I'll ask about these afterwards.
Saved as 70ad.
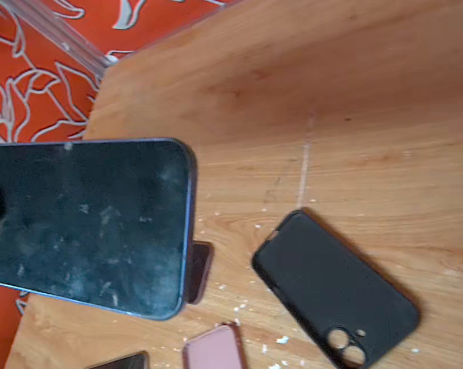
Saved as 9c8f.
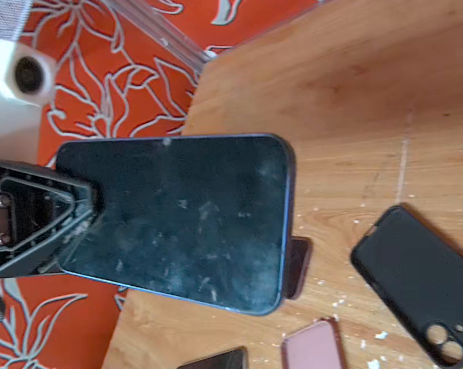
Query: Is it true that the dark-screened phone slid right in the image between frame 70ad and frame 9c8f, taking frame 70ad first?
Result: yes
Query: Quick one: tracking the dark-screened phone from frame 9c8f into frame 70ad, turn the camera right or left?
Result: left
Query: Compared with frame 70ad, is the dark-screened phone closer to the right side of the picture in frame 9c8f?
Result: yes
